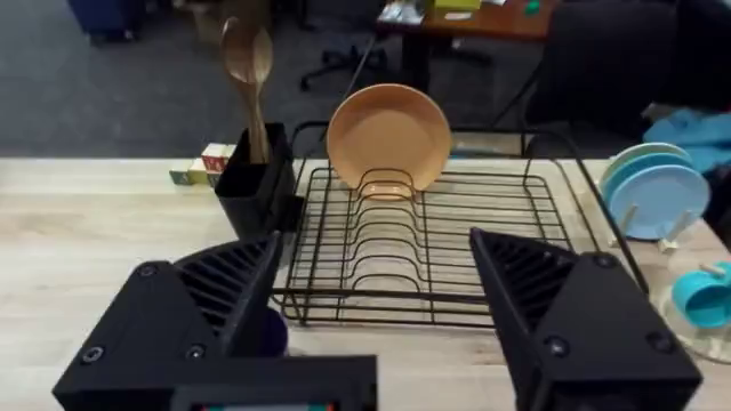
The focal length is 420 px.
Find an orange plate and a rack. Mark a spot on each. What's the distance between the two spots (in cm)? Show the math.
Orange plate: pixel (388, 136), depth: about 60.3 cm
Rack: pixel (428, 247), depth: about 57.2 cm
Difference in the image plane: about 16.5 cm
Depth difference = 60.3 - 57.2 = 3.1 cm
Distance = sqrt(difference in the image plane^2 + depth difference^2) = sqrt(16.5^2 + 3.1^2) = 16.8 cm
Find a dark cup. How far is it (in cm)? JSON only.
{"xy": [272, 331], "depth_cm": 38.7}
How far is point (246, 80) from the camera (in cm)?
48.1
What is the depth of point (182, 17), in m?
3.656
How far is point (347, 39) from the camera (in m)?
3.217
